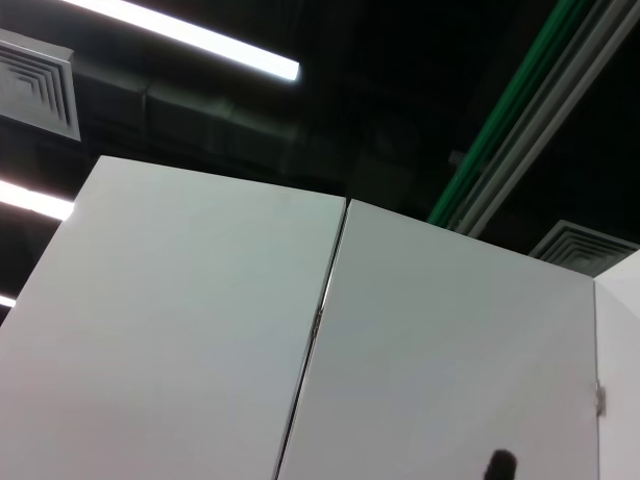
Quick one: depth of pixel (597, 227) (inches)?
About 117.4 inches
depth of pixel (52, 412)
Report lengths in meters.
About 0.758 meters
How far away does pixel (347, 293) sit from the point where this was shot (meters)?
About 0.884 meters
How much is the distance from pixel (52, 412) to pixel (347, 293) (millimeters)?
About 397 millimeters
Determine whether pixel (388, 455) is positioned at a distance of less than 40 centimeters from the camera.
No
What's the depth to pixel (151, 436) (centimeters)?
About 74.4 centimeters
